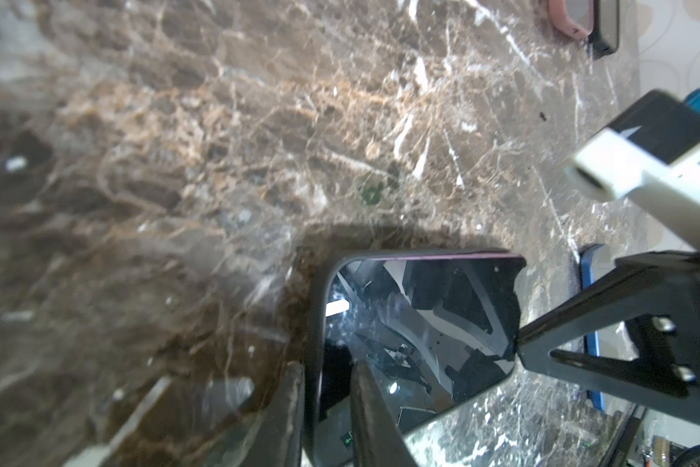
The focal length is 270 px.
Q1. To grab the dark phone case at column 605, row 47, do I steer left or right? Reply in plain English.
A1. Looks like right.

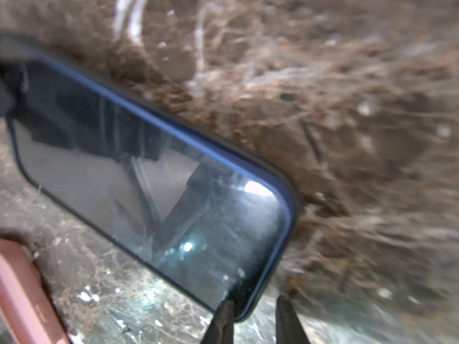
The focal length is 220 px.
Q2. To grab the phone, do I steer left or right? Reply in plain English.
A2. Looks like left.

